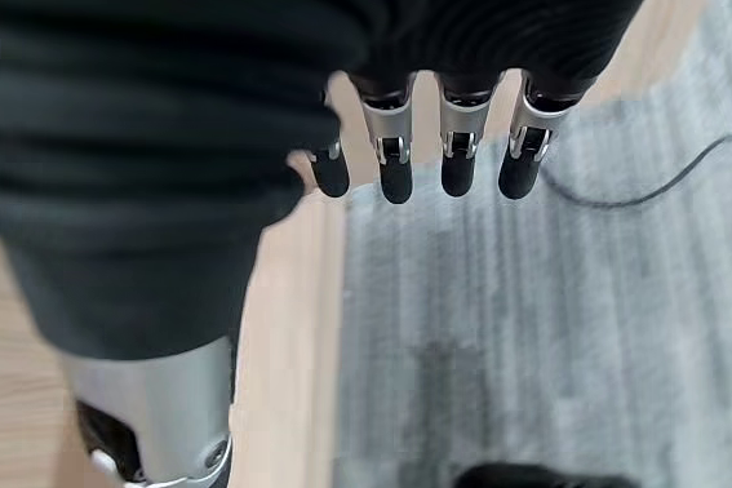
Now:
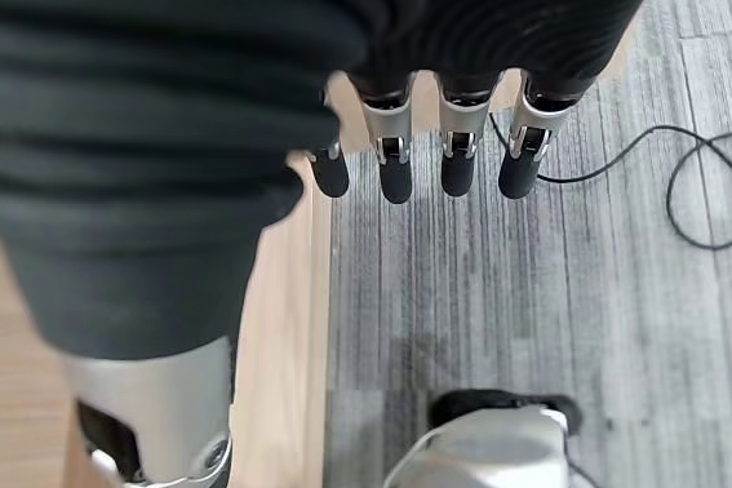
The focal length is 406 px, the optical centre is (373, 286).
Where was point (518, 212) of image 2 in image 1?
[558, 243]
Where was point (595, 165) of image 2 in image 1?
[651, 186]
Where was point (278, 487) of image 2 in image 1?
out of view
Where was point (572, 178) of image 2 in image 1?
[623, 202]
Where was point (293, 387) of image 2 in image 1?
[291, 456]
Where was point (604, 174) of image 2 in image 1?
[663, 196]
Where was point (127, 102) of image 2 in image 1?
on the gripper
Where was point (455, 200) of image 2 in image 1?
[480, 230]
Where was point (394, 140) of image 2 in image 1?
on the gripper
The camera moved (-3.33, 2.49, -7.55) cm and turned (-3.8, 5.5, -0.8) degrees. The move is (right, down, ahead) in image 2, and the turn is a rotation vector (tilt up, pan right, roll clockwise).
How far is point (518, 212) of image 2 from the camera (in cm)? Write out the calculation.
Same point in image 1: (558, 243)
Lens distortion: small
Corrected for the turn = (558, 243) rotated by (3.8, -5.5, 0.8) degrees = (515, 220)
Parallax in y = 220 - 212 = 8 px, too small to triangulate
Depth by eye ≈ 57.8 cm
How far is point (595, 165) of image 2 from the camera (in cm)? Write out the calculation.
Same point in image 1: (651, 186)
Lens distortion: small
Corrected for the turn = (651, 186) rotated by (3.8, -5.5, 0.8) degrees = (603, 167)
Parallax in x = 603 - 595 = 8 px, too small to triangulate
Depth by eye ≈ 56.7 cm
